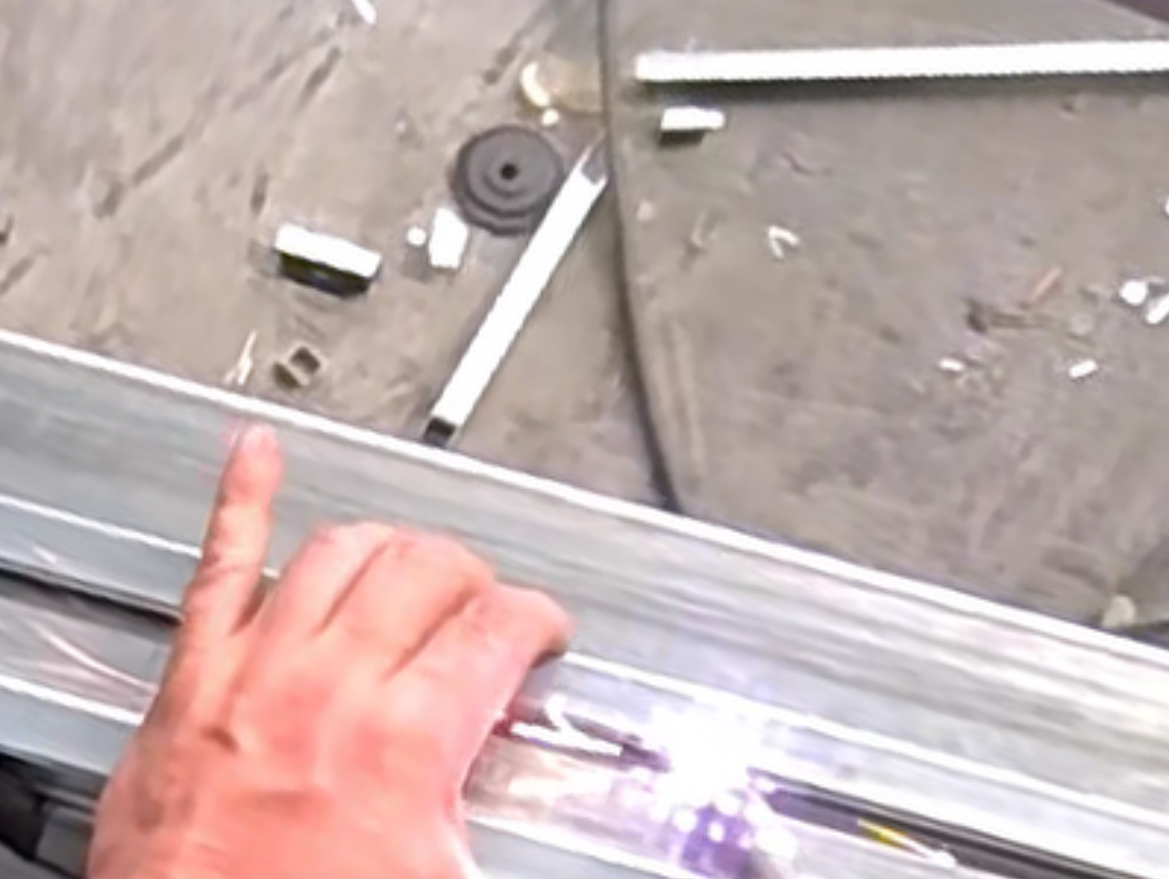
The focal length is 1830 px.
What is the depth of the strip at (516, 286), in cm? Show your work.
Endpoints: (602, 156), (432, 443)
Real size ≈ 27.5 cm
Apparent size = sqrt((602 - 432)^2 + (443 - 156)^2) = 334 px
Distance from the camera = focal length * real size / apparent size = 1830 * 27.5 / 334 = 150.7 cm
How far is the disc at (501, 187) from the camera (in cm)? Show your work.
Endpoints: (448, 175), (566, 175)
Real size ≈ 9.8 cm
Apparent size = 566 - 448 = 118 px
Distance from the camera = focal length * real size / apparent size = 1830 * 9.8 / 118 = 152.0 cm
